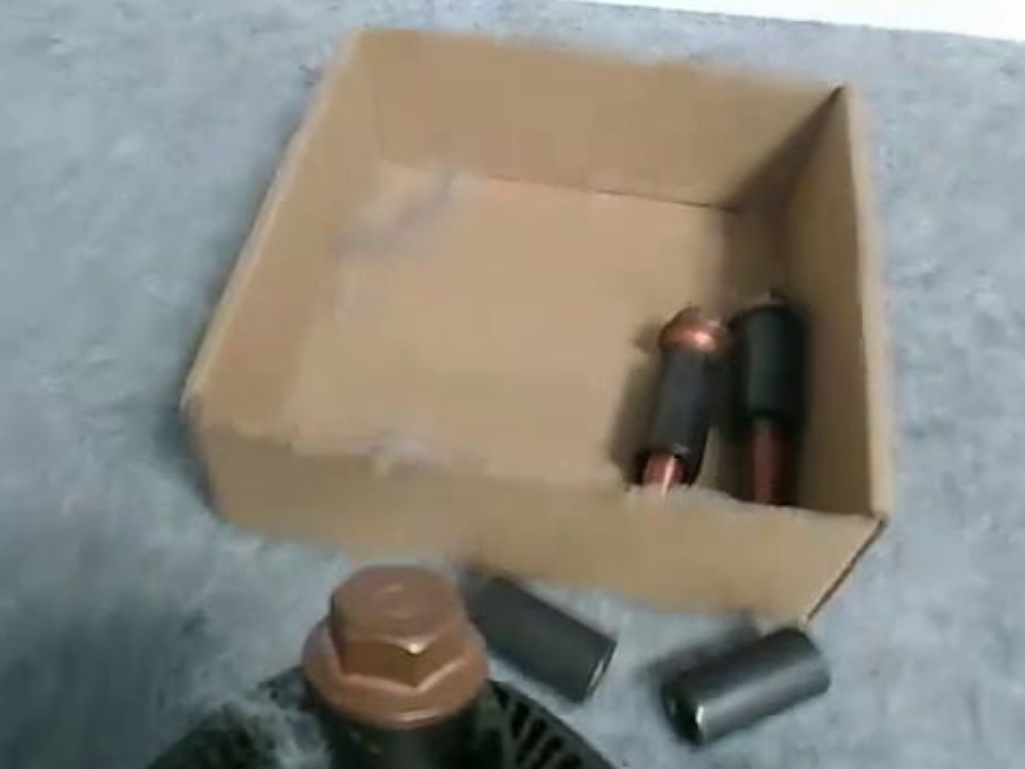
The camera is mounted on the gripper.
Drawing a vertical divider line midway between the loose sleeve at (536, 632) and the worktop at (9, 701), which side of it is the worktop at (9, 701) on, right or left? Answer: Left
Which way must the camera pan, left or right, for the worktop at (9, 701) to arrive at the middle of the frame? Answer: Left
